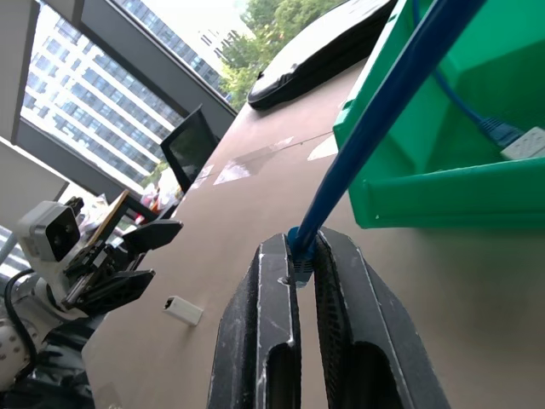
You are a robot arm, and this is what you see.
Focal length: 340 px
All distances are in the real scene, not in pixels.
The distance of the spot at pixel (328,43) from the spot at pixel (286,110) is about 11.6 cm.
The distance from the camera to the spot at pixel (331,81) comes out to 48.2 cm.
Comparing how far the spot at pixel (286,110) and the spot at pixel (402,220) are from the camera, the nearer is the spot at pixel (402,220).
The picture puts the spot at pixel (261,215) at a depth of 38.2 cm.
From the camera's viewpoint, the closer of the spot at pixel (45,262) and the spot at pixel (328,43) is the spot at pixel (45,262).
Seen from the camera, the spot at pixel (61,245) lies at a depth of 30.4 cm.
